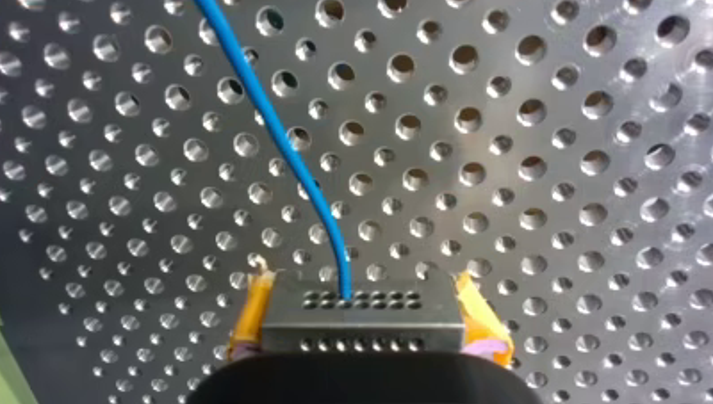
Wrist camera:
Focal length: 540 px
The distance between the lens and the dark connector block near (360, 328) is 107 mm.
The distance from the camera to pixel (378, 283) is 122 mm.
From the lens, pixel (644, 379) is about 226 mm away.
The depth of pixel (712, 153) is 176 mm.
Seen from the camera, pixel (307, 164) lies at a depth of 198 mm.
